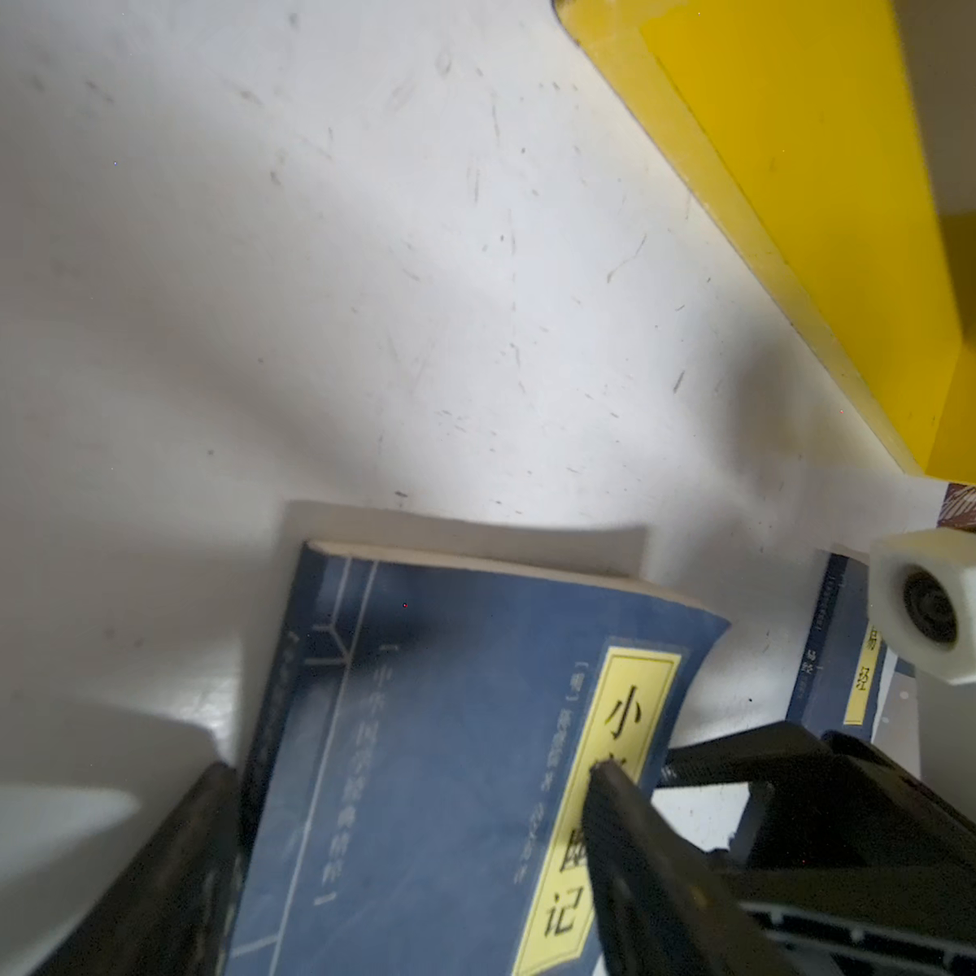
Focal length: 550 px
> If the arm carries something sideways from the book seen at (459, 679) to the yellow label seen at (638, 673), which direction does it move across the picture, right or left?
right
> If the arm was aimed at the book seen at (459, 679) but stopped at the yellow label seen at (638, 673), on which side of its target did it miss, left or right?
right
